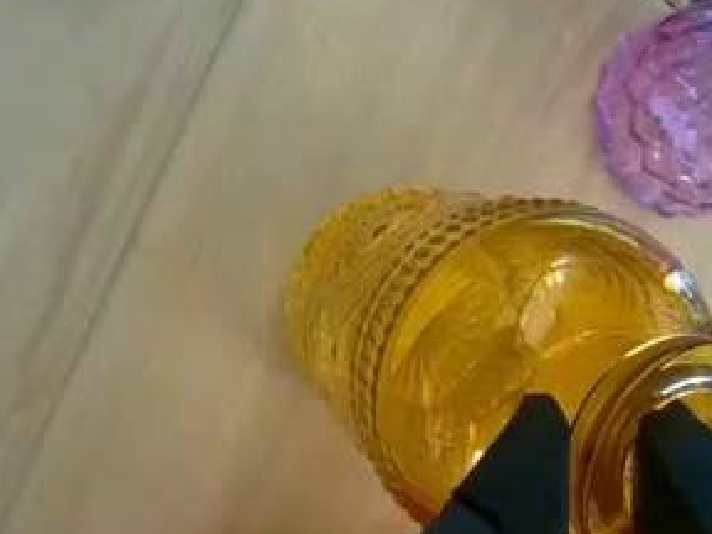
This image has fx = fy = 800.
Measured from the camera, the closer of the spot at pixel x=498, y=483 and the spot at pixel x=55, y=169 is the spot at pixel x=498, y=483.
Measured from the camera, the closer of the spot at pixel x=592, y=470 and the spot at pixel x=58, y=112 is the spot at pixel x=592, y=470.
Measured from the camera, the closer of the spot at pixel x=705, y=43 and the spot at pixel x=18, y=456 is the spot at pixel x=705, y=43.
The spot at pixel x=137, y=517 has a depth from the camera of 203mm.
